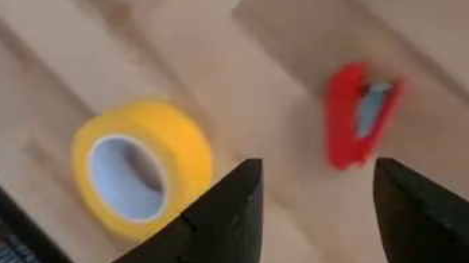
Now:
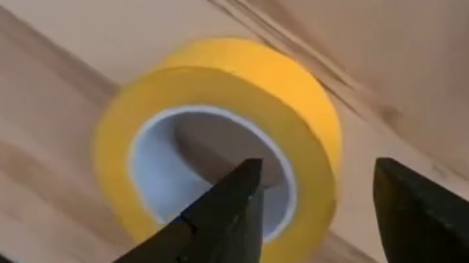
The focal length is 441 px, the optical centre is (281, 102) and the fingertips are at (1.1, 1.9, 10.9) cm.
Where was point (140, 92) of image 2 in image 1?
[100, 121]
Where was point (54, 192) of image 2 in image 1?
[62, 178]
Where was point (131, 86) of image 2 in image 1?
[99, 117]
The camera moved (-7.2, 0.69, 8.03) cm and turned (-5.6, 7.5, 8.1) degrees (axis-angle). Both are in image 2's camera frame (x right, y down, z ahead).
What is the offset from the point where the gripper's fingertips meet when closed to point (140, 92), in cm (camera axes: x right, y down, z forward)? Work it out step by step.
Match in image 1: (100, 121)
Lens distortion: small
Corrected for the turn = (100, 121) rotated by (5.6, -7.5, -8.1) degrees = (31, 109)
Parallax in x = 31 - 140 = -109 px
Pixels from centre = 31 - 281 = -250 px
Depth = (focal length * move right - pixels from centre * move ahead) / parallax = (441 * (-7.2) - (-250) * 8.03) / (-109) = (-3175.2 - (-2007.5)) / (-109) = -1167.7 / (-109) = 10.7 cm
Right of the camera = (x - centre x) * depth / focal length = (140 - 281) * 10.7 / 441 = -3.4 cm
Down from the camera = (y - centre y) * depth / focal length = (92 - 102) * 10.7 / 441 = -0.2 cm
From the fingertips = (right, down, depth) - fingertips = (-3.4, -0.2, 10.7) - (1.1, 1.9, 10.9) = (-4.5, -2.1, -0.2) cm
If I closed now, would that point be between the fingertips? no
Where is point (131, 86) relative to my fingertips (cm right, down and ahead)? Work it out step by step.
Match in image 1: (99, 117)
Lens distortion: small
Corrected for the turn = (99, 117) rotated by (5.6, -7.5, -8.1) degrees = (29, 105)
Parallax in x = 29 - 131 = -102 px
Pixels from centre = 29 - 281 = -252 px
Depth = (focal length * move right - pixels from centre * move ahead) / parallax = (441 * (-7.2) - (-252) * 8.03) / (-102) = (-3175.2 - (-2023.56)) / (-102) = -1151.64 / (-102) = 11.3 cm
Right of the camera = (x - centre x) * depth / focal length = (131 - 281) * 11.3 / 441 = -3.8 cm
Down from the camera = (y - centre y) * depth / focal length = (86 - 102) * 11.3 / 441 = -0.4 cm
From the fingertips = (right, down, depth) - fingertips = (-3.8, -0.4, 11.3) - (1.1, 1.9, 10.9) = (-4.9, -2.3, 0.4) cm
If I closed now, would that point be between the fingertips? no
